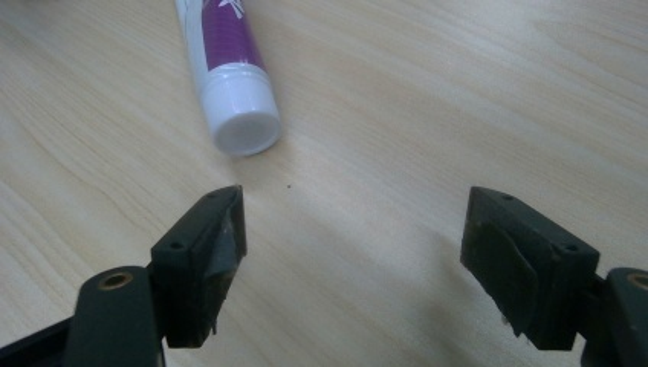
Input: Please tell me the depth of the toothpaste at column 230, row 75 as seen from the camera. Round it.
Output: 12 cm
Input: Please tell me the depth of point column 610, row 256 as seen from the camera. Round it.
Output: 11 cm
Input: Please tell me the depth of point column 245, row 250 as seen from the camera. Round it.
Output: 9 cm
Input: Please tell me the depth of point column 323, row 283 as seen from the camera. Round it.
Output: 12 cm
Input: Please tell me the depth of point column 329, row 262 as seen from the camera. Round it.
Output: 12 cm
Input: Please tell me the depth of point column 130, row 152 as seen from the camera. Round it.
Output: 15 cm
